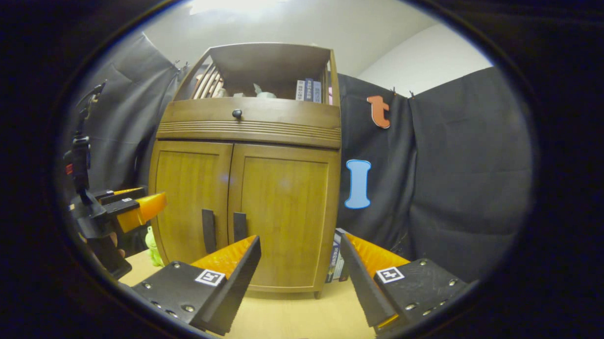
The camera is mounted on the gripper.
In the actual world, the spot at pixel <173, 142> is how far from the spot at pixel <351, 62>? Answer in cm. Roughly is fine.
That's roughly 236 centimetres.
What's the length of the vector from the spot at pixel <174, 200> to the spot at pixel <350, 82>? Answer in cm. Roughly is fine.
I'd say 126 centimetres.
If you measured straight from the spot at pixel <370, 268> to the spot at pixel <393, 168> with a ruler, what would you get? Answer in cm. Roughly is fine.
~99 centimetres
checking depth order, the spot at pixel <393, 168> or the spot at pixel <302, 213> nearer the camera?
The spot at pixel <302, 213> is nearer the lens.
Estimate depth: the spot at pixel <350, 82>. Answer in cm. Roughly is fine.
I'd say 95 centimetres.
